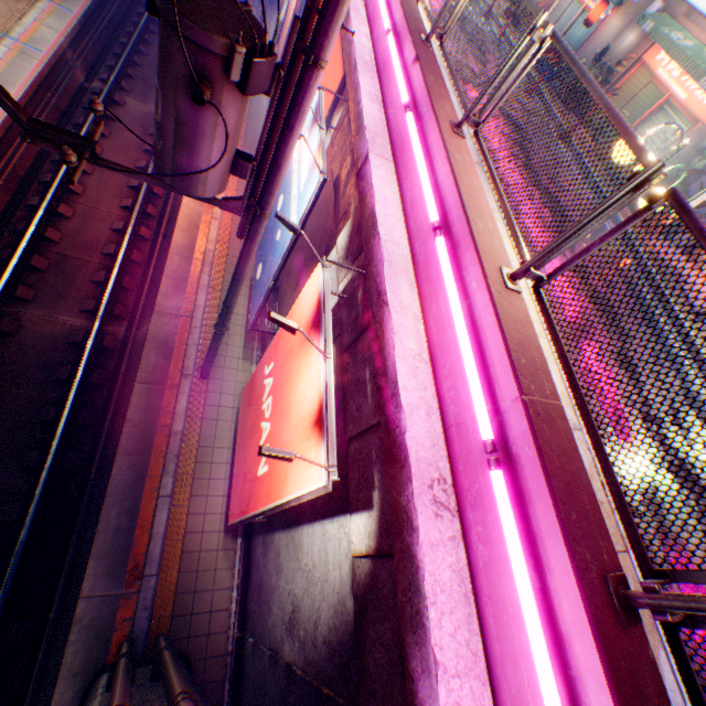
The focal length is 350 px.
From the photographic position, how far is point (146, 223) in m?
11.4

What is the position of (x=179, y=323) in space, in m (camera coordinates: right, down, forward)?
(-4.47, -0.75, 9.08)

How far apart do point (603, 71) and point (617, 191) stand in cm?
1770

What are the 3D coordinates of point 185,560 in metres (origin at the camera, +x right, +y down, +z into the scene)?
(-3.28, 4.08, 6.93)

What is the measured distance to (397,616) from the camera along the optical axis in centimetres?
289

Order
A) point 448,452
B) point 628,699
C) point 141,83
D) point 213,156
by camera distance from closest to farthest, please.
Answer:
point 628,699, point 448,452, point 213,156, point 141,83

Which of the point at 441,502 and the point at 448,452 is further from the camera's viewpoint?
the point at 448,452

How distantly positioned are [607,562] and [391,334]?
230 centimetres

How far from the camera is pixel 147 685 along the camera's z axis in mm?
4918

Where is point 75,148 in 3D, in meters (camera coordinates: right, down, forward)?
(-2.98, -2.20, 3.79)

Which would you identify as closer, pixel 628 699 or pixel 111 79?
pixel 628 699

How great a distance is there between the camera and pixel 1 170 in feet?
30.9

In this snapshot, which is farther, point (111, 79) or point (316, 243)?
point (111, 79)

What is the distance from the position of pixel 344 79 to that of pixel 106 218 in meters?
8.44

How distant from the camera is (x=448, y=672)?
2.25m

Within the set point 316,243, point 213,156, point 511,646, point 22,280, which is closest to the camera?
point 511,646

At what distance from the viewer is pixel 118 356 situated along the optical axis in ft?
30.2

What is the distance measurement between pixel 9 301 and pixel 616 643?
40.2ft

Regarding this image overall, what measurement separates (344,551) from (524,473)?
7.59 ft

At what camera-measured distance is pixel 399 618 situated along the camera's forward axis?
262 cm

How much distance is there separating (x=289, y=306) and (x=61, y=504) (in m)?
6.26

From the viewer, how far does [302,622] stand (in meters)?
4.52

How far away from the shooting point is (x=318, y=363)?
378 centimetres
